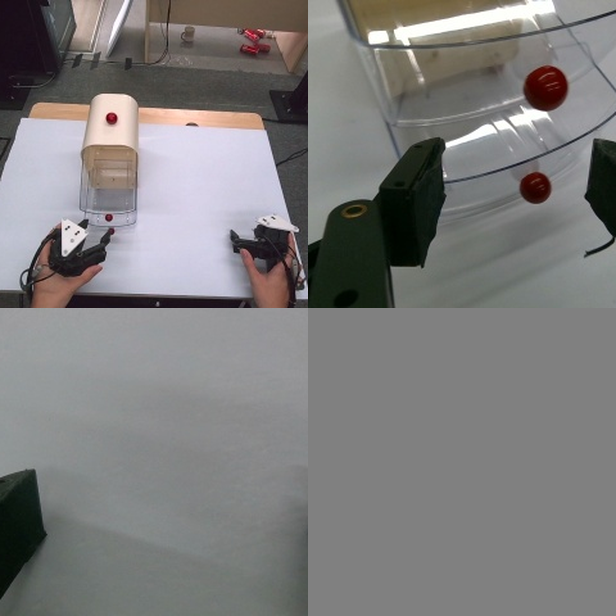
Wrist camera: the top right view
**Question:** The knob at pixel (535,188) closer than 7.8 cm to the lens? Yes or no?
**Answer:** no

**Question:** The surface at (603,98) closer than 11 cm to the lens? Yes or no?
**Answer:** no

**Question:** The surface at (352,96) closer than 60 cm to the lens? Yes or no?
**Answer:** yes

**Question:** The surface at (407,121) closer than 10 cm to the lens? Yes or no?
**Answer:** no

**Question:** The surface at (442,109) closer than 50 cm to the lens? Yes or no?
**Answer:** yes

**Question:** The surface at (512,44) closer than 15 cm to the lens? Yes or no?
**Answer:** no

